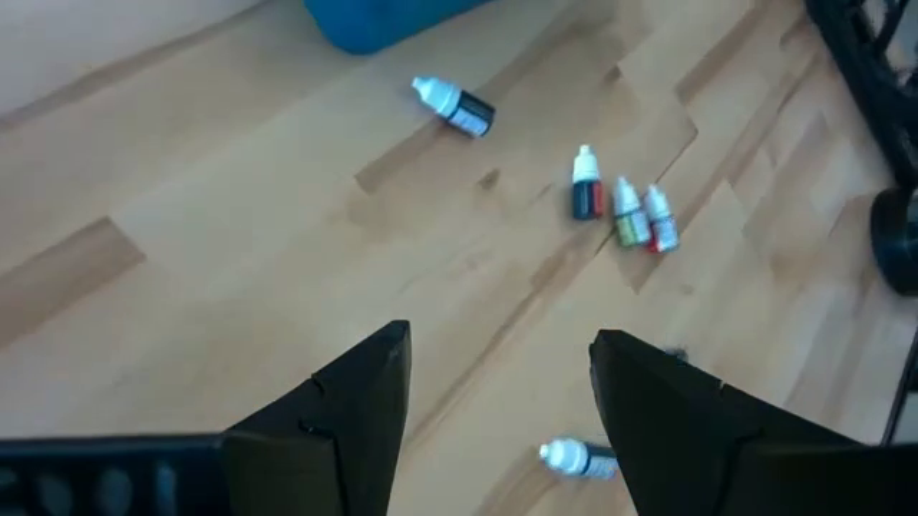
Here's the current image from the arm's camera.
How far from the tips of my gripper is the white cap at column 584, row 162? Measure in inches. 8.5 inches
